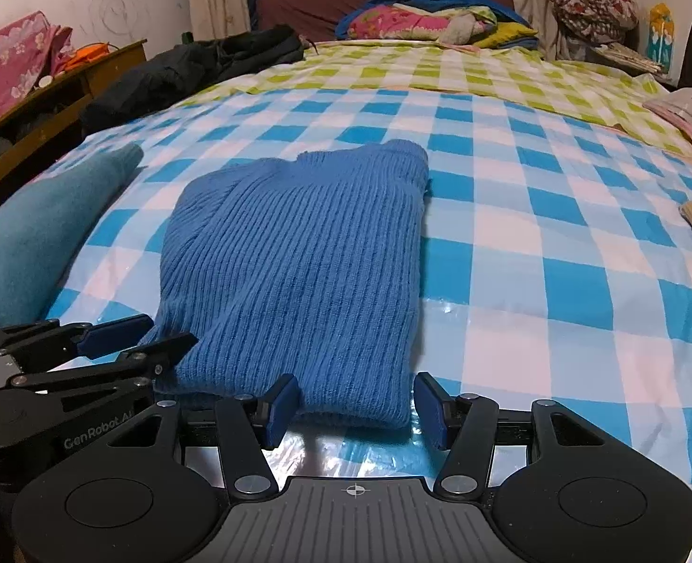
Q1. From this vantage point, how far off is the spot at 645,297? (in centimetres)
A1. 20.0

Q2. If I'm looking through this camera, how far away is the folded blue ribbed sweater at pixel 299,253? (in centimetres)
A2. 19.9

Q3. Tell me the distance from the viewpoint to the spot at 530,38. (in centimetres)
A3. 127.4

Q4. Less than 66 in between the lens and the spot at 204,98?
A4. Yes.

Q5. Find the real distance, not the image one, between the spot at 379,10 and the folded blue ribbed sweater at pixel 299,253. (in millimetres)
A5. 1913

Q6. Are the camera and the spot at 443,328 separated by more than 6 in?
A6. Yes.

